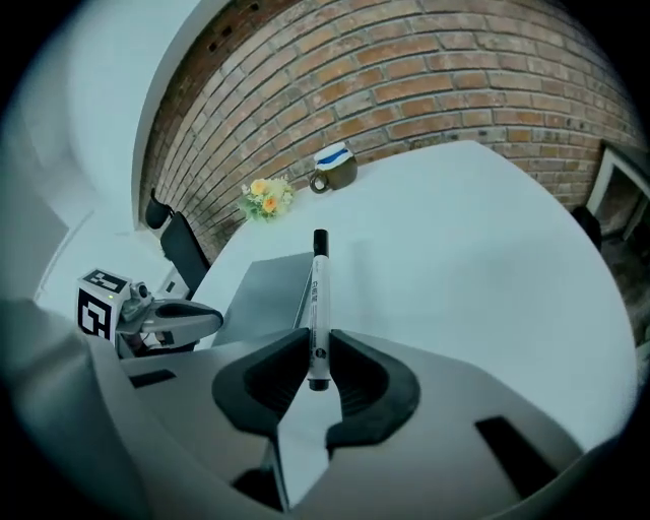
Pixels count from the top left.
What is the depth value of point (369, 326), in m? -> ~0.131 m
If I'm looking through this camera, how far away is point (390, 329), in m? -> ~0.121 m
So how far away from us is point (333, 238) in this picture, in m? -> ~0.238 m
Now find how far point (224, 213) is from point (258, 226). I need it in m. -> ~0.589 m
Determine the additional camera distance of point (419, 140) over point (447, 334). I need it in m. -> ~0.266 m
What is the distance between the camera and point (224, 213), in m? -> ~0.833 m
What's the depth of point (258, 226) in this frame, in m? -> ~0.440 m
